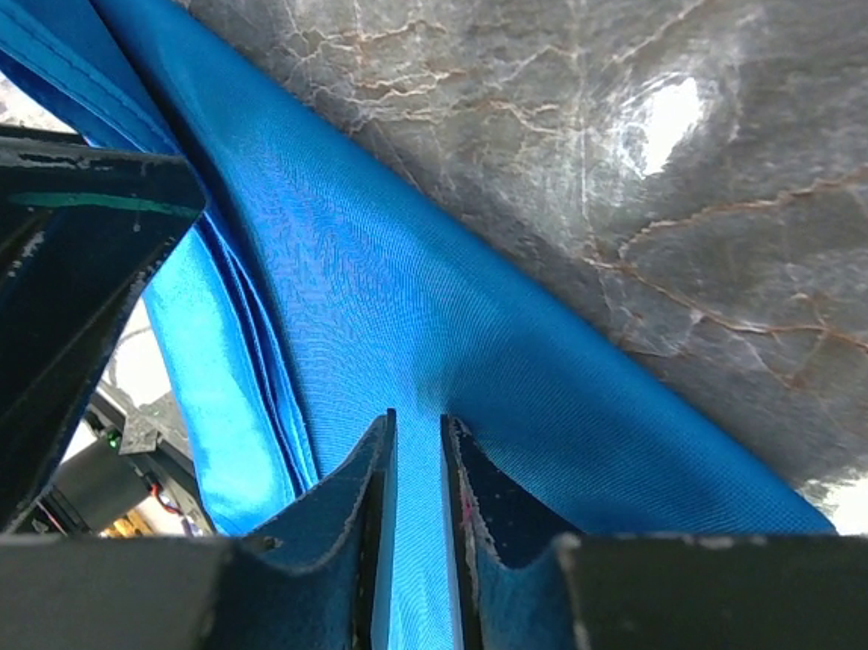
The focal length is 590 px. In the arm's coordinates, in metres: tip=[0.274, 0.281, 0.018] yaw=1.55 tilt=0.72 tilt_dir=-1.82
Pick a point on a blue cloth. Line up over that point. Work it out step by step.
Blue cloth: pixel (327, 301)
Going straight down, the gripper lands at: (429, 420)
Offset right in the image ≈ -0.033 m
Offset up in the image ≈ 0.022 m
Image right, in the arm's axes = (cos(yaw), sin(yaw)) = (cos(1.55), sin(1.55)) = (0.021, 1.000)
Image up, in the arm's axes = (-sin(yaw), cos(yaw)) = (-1.000, 0.021)
Move = offset right · image right + offset up · image up = -0.033 · (0.021, 1.000) + 0.022 · (-1.000, 0.021) = (-0.023, -0.033) m
Target = tip + move = (0.274, 0.281) + (-0.023, -0.033) = (0.251, 0.248) m
Distance to move = √((-0.023)² + (-0.033)²) = 0.040 m
Lined up before the move (within 0.02 m)? 0.040 ≥ 0.02, so no
